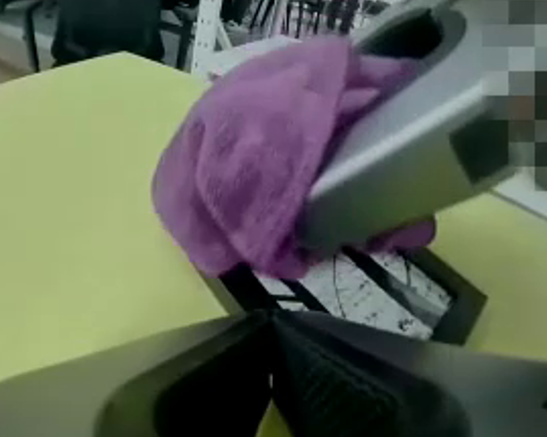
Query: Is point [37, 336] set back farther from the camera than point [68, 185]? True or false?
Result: false
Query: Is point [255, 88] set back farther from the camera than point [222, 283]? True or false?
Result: false
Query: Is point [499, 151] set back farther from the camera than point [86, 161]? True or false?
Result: false
